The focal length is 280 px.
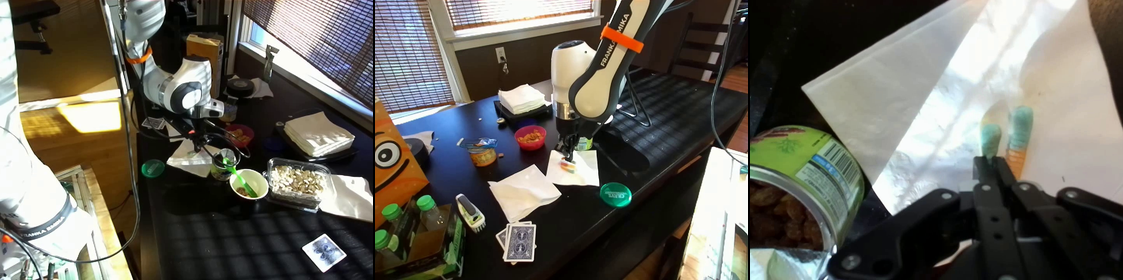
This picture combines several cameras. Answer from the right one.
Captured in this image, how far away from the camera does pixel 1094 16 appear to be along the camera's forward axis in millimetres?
163

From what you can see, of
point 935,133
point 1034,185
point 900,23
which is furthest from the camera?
point 935,133

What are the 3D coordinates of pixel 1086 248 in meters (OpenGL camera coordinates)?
(0.043, -0.031, -0.081)

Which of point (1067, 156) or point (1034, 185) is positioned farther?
point (1067, 156)

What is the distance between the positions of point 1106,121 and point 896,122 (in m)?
0.137

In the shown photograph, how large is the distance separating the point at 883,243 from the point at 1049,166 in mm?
144

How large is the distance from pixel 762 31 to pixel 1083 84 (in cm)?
19.5

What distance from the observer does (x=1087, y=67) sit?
0.174m

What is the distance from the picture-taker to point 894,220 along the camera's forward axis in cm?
10.4

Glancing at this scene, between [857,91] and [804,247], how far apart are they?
10.0cm

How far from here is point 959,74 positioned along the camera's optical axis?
175mm

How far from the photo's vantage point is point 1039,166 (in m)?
0.198

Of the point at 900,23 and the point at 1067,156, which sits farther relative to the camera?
the point at 1067,156

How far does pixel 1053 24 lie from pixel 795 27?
149mm

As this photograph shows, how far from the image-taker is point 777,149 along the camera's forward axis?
152 millimetres

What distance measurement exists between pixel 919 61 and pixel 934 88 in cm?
1.9

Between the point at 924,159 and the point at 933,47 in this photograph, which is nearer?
the point at 933,47

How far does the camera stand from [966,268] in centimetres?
8.4

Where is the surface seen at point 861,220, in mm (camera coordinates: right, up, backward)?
(-57, -61, -217)

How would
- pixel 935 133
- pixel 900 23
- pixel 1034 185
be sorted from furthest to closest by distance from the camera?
pixel 935 133 > pixel 900 23 > pixel 1034 185

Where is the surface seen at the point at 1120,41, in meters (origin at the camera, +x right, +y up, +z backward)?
(0.109, 0.058, -0.168)

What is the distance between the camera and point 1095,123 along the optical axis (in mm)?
186

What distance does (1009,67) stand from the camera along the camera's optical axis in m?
0.174
